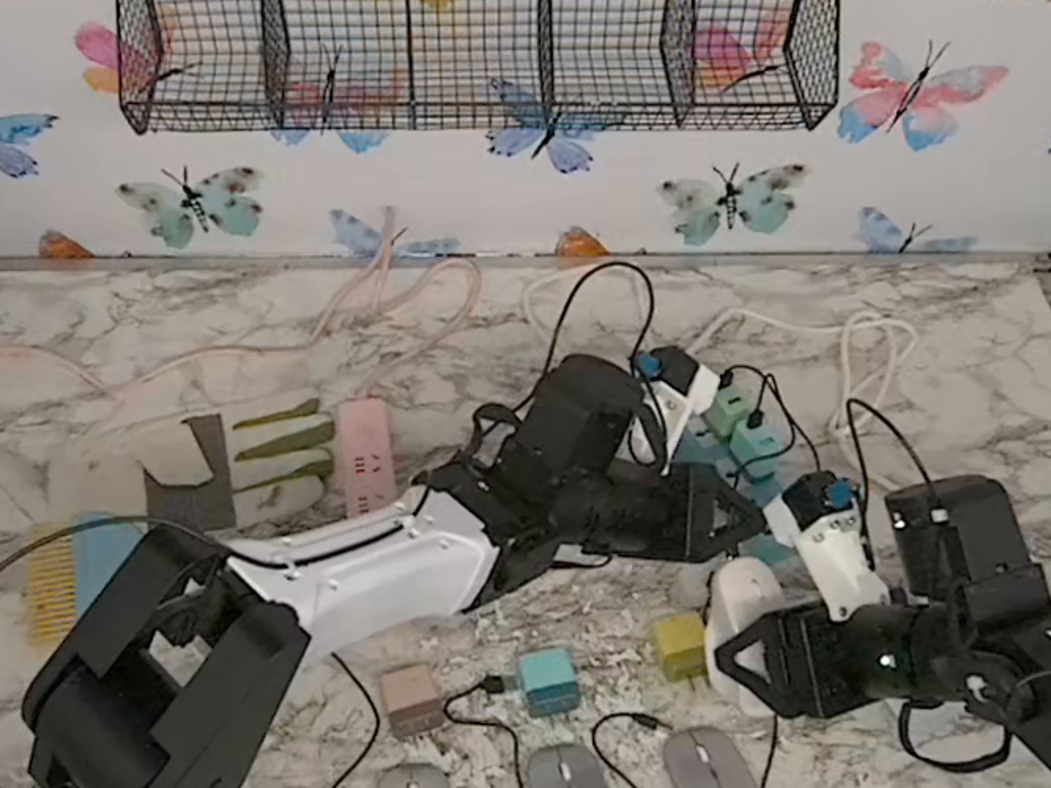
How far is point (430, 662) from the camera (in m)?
0.954
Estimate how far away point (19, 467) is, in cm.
107.8
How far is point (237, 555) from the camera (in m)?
0.559
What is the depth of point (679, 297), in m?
1.216
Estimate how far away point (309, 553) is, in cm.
58.3
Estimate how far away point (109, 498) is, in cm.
104.9
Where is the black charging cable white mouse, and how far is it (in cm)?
(374, 730), 91.7 cm
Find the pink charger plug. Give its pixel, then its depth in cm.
(412, 692), 92.2 cm
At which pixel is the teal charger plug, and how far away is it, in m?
(550, 681), 0.918 m
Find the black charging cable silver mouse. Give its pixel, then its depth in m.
(493, 683), 0.942 m
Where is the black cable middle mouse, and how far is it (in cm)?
(657, 721), 91.8 cm
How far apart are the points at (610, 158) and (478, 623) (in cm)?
49.2
